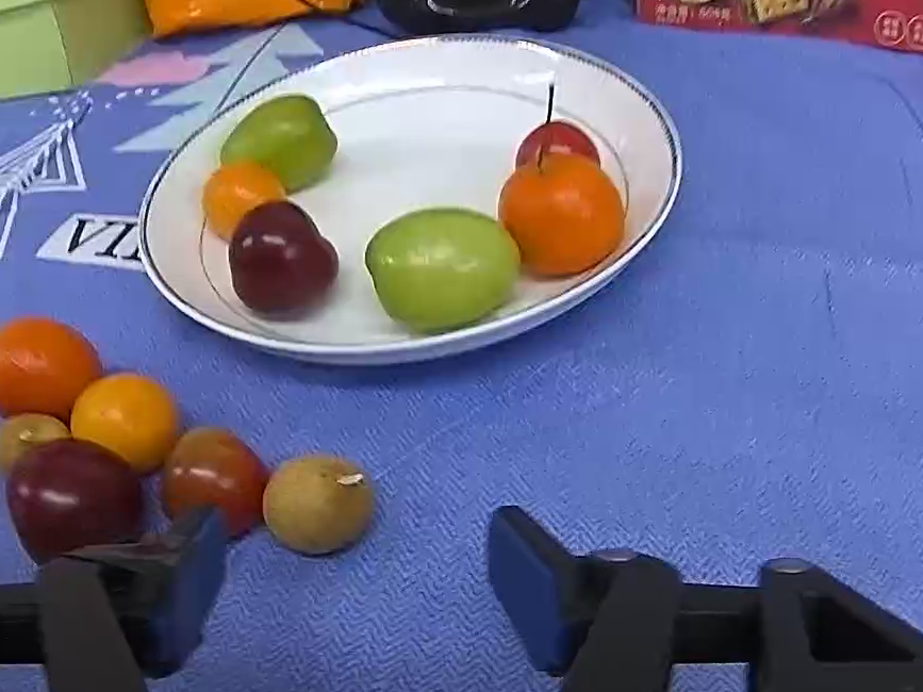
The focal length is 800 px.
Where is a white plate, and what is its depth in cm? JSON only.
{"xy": [430, 122], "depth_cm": 34.1}
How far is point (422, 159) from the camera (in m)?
0.325
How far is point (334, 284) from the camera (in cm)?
27.2
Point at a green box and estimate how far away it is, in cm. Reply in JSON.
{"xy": [39, 21], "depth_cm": 44.0}
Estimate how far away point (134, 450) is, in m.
0.214
